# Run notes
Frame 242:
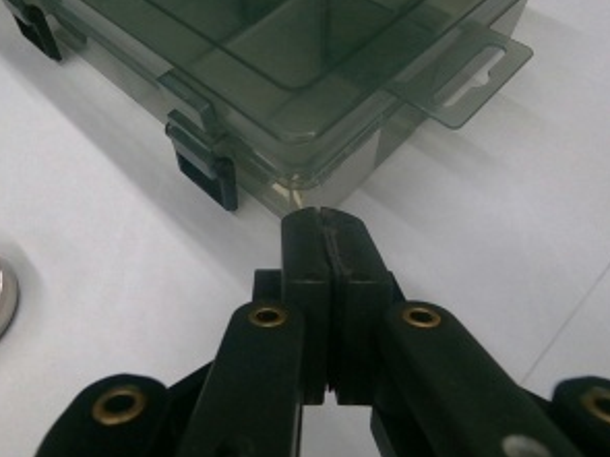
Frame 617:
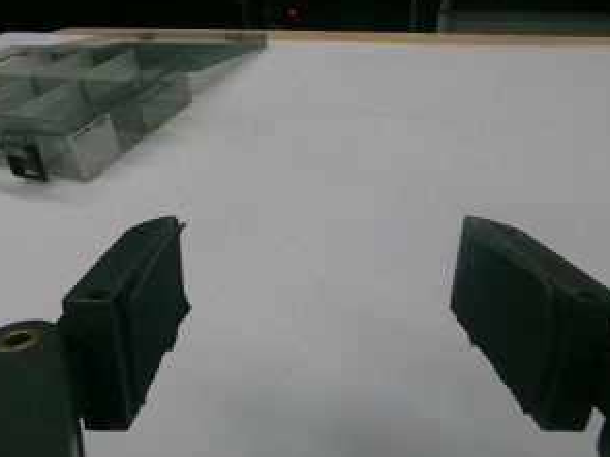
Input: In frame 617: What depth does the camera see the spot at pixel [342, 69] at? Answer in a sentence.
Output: The spot at pixel [342, 69] lies at roughly 390 mm from the camera.
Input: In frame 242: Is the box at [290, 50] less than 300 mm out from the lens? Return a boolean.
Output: True
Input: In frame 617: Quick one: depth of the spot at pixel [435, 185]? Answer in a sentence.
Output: The camera sees the spot at pixel [435, 185] at a depth of 245 mm.
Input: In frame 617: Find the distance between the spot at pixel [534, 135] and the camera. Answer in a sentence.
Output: The spot at pixel [534, 135] lies at roughly 280 mm from the camera.
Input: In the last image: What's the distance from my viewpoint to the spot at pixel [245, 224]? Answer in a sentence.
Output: The spot at pixel [245, 224] sits 229 mm from the camera.
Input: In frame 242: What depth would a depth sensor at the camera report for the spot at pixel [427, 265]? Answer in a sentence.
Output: The depth of the spot at pixel [427, 265] is 144 mm.
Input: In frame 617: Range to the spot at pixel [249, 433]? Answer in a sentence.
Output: The z-distance from the camera to the spot at pixel [249, 433] is 144 mm.
